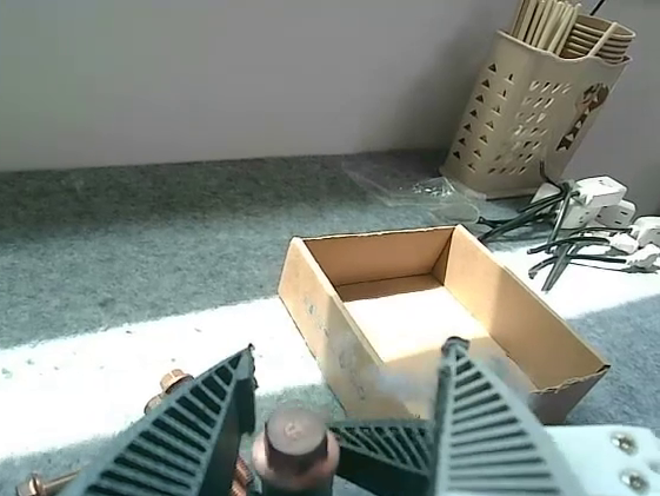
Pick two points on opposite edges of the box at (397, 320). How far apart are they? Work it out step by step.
True size ≈ 17.9 cm
Edge pixels: (291, 318), (569, 325)
Size in pixels = √((569 - 291)² + (325 - 318)²) = 278 px
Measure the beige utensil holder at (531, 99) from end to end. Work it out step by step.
True size ≈ 14.8 cm
Edge pixels: (497, 197), (559, 57)
Size in pixels = √((559 - 497)² + (197 - 57)²) = 153 px
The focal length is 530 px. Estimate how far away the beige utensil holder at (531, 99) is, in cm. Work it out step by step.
Depth = focal length · true size / size in pixels = 530 · 14.8 / 153 = 51.3 cm
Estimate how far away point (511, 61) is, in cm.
50.5
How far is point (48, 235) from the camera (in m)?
0.388
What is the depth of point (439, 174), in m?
0.606
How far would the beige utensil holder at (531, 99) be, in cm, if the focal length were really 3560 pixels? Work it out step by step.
Depth = focal length · true size / size in pixels = 3560 · 14.8 / 153 = 344.4 cm
